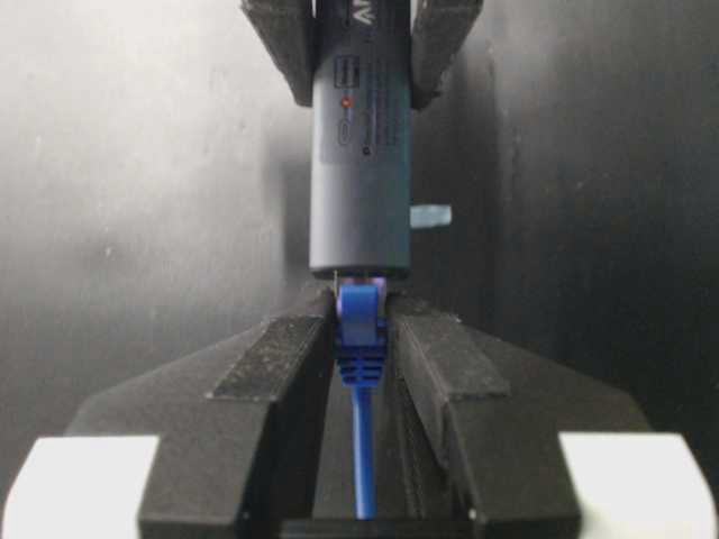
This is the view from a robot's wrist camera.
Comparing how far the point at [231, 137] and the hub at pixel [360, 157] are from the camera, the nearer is the hub at pixel [360, 157].
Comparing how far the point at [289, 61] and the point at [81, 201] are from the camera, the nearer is the point at [289, 61].
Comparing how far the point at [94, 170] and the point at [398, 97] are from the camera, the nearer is the point at [398, 97].
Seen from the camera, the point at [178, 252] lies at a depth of 9 inches.
